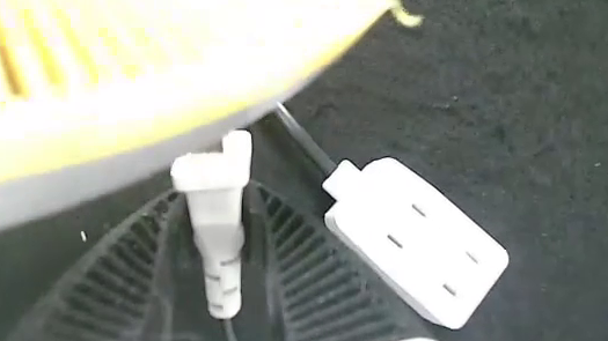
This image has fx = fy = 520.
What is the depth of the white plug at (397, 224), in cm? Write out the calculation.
Real size: about 5.5 cm
Opposite edges: (336, 170), (482, 298)
Size in pixels = sqrt((482 - 336)^2 + (298 - 170)^2) = 194 px
Distance from the camera = focal length * real size / size in pixels = 520 * 5.5 / 194 = 14.7 cm
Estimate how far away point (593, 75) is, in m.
0.193
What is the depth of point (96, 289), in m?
0.090
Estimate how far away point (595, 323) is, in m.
0.172
